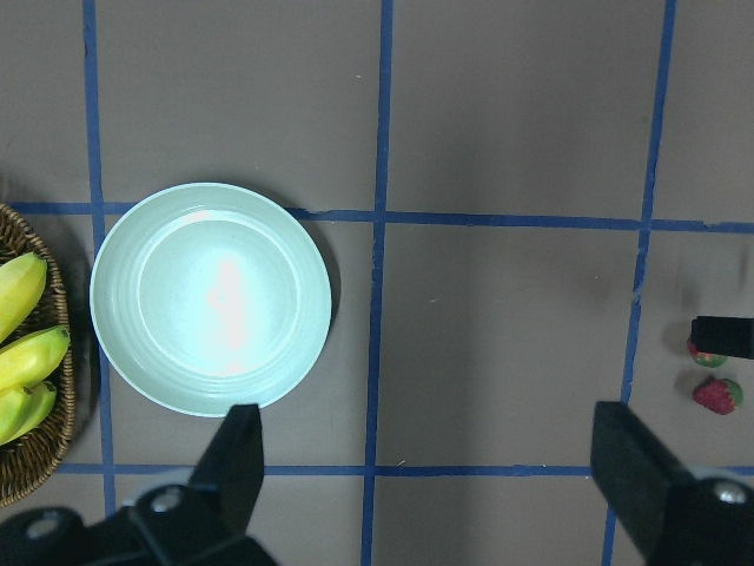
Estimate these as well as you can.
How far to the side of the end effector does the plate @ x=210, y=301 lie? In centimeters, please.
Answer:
17.0 left
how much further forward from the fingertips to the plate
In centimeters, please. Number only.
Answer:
30.6
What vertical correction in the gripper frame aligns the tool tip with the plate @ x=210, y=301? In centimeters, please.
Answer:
4.3 down
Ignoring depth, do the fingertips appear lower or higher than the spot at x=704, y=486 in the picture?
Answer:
higher
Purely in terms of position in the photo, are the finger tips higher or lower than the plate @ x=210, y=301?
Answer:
lower
